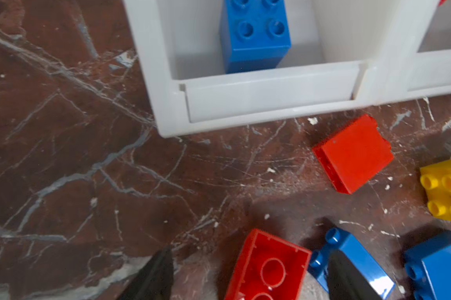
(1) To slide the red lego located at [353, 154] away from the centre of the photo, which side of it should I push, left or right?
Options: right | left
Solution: left
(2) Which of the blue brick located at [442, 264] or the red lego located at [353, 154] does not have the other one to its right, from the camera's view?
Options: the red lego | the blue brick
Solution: the blue brick
